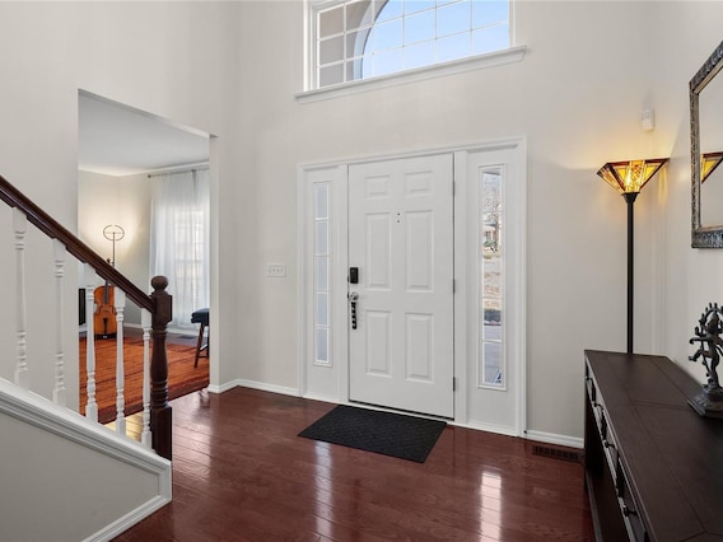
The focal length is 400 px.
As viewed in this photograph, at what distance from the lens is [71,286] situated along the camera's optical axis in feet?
8.38

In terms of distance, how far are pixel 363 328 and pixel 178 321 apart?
167 inches

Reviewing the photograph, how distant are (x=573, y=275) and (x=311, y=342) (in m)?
2.11

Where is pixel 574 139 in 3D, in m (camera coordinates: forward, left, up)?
(2.53, -1.37, 0.85)

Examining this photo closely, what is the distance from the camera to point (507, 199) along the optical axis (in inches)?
108

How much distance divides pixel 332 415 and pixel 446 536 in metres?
1.46

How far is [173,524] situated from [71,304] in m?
1.51

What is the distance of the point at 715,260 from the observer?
1506 mm

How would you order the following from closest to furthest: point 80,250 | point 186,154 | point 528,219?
point 80,250, point 528,219, point 186,154

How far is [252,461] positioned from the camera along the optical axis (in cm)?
245

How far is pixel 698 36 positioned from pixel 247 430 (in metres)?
3.35

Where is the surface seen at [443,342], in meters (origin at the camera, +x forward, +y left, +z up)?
(2.95, -0.61, -0.53)

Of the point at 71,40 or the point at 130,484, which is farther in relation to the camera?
the point at 71,40

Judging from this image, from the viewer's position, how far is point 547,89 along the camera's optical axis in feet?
8.53

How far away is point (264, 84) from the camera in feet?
11.9

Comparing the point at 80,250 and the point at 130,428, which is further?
the point at 130,428

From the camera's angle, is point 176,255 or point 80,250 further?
point 176,255

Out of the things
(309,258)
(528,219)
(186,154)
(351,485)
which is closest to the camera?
(351,485)

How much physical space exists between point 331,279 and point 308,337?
56 cm

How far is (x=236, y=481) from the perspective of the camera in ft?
7.31

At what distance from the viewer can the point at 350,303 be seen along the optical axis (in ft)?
10.7

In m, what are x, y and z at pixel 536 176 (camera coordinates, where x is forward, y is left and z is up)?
(2.63, -1.17, 0.63)

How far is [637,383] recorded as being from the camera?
5.23ft
